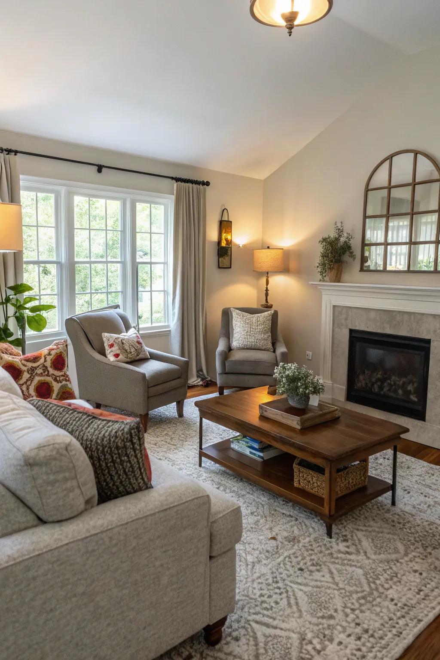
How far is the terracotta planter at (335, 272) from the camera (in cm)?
491.0
